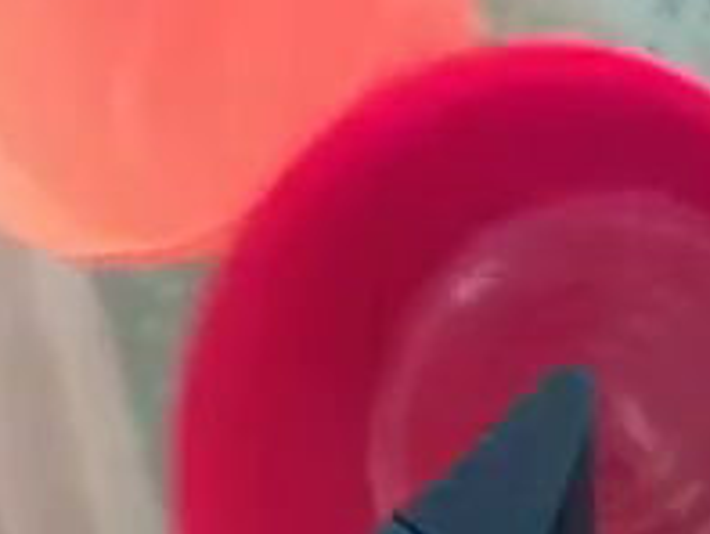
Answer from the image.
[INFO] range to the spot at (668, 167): 20.3 centimeters
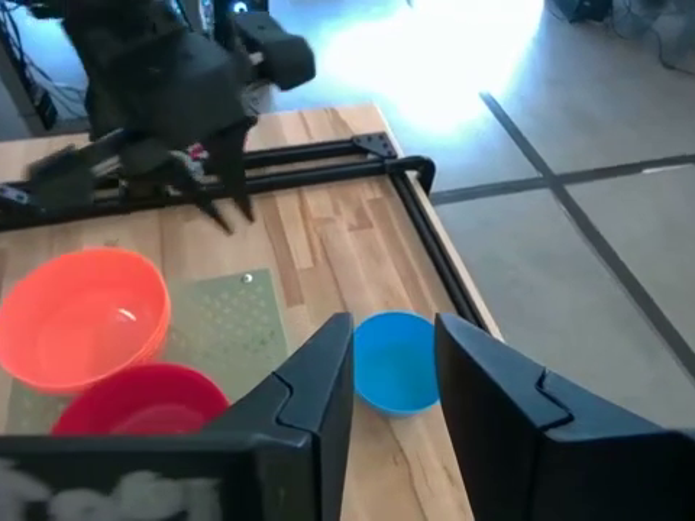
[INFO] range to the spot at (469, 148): 221.8 centimeters
